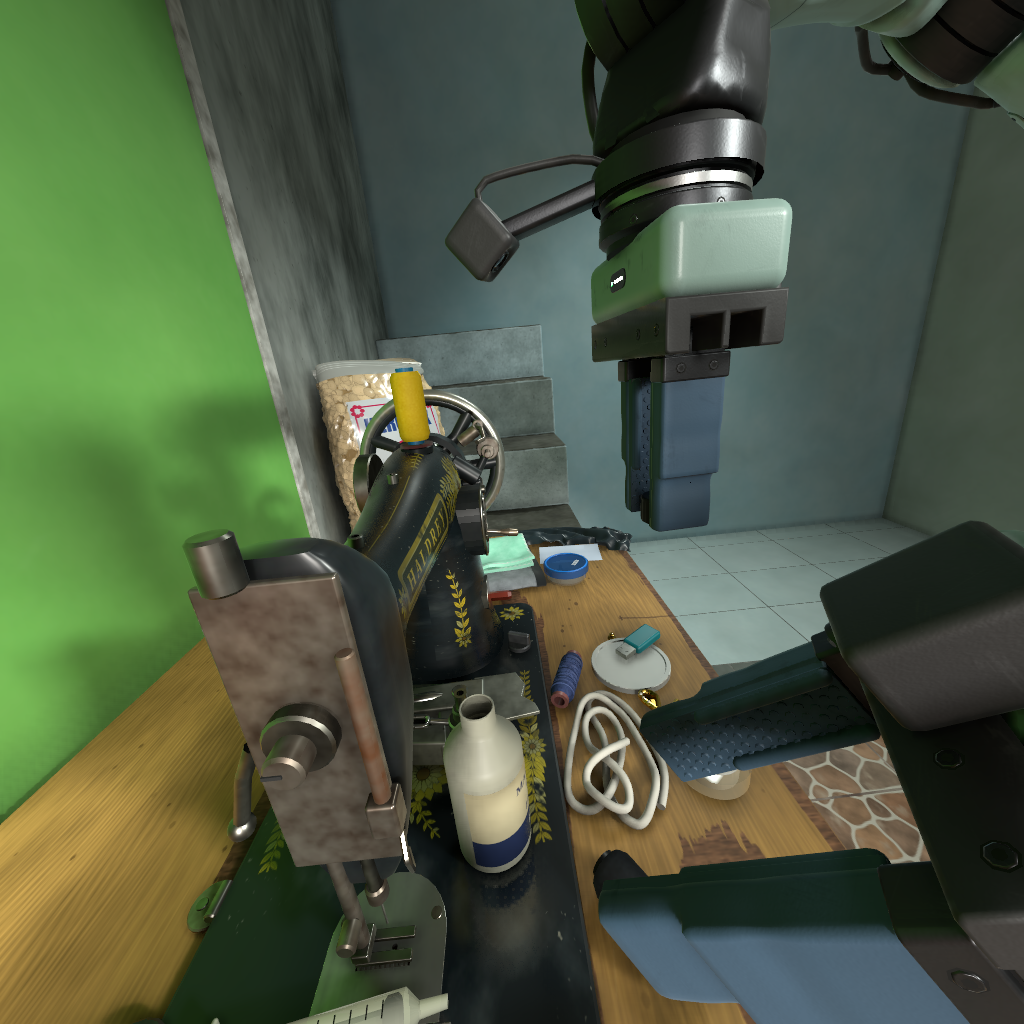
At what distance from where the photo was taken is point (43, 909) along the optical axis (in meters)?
0.219

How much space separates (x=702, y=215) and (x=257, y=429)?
2.221 feet

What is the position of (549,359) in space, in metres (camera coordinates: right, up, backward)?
(0.185, 0.753, -2.037)

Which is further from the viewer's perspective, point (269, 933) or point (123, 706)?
point (123, 706)

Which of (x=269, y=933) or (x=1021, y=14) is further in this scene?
(x=1021, y=14)

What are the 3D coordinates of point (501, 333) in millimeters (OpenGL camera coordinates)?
(-44, 750, -1732)

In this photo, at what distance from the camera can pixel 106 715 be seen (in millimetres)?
367

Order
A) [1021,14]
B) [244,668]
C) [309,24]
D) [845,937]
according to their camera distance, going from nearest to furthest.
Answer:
1. [845,937]
2. [244,668]
3. [1021,14]
4. [309,24]

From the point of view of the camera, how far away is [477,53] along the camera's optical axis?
5.421ft

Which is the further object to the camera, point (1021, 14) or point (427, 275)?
point (427, 275)

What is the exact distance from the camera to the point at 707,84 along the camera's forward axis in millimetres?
144

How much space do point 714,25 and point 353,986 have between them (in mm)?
393

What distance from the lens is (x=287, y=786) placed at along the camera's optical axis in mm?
123

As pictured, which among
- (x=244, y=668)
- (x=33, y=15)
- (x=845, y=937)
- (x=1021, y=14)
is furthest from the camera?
(x=33, y=15)

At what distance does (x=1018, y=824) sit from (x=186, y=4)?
1.348 metres

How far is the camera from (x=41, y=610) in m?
0.325

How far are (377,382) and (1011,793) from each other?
1.219 metres

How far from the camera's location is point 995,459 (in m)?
1.813

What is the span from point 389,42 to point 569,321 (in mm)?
1260

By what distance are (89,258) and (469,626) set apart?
502 millimetres

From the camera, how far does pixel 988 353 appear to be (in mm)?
1800

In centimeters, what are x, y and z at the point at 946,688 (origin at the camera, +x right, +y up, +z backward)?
(8.3, -3.4, -7.9)

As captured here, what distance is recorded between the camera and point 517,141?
5.742ft
